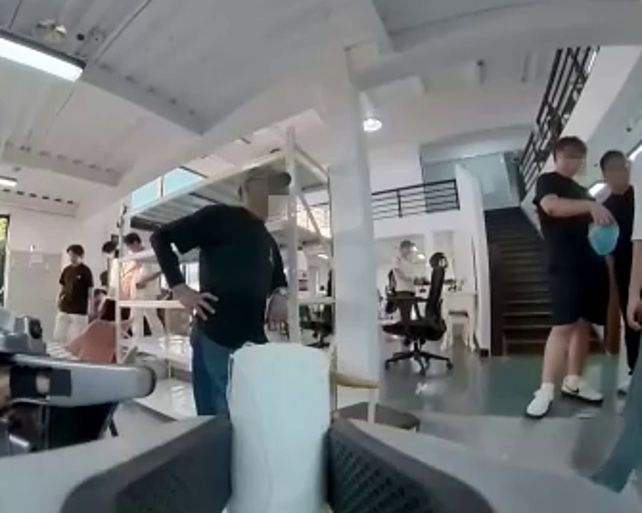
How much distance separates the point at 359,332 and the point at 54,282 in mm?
4922

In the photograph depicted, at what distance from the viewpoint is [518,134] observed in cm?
633.3

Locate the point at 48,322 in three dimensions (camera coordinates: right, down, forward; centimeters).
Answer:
(-435.4, 100.8, 340.3)

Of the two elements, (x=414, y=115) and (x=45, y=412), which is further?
(x=414, y=115)

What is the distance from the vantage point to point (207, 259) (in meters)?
1.22

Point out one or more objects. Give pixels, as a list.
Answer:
- small white roll (278, 446)

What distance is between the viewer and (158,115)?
7.370ft

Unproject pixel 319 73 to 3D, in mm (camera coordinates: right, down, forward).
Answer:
(12, -1456, 2128)

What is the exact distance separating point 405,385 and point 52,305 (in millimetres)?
5212

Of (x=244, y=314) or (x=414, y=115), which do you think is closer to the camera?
(x=244, y=314)

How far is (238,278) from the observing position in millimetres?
1198

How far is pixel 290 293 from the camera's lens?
1.46 meters

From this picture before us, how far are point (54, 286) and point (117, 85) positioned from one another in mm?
3717

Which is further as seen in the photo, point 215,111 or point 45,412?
point 215,111

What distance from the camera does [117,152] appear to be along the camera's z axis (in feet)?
9.78

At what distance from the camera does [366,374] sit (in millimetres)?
1731

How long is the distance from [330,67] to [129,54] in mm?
1552

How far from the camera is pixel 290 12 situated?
165.5 centimetres
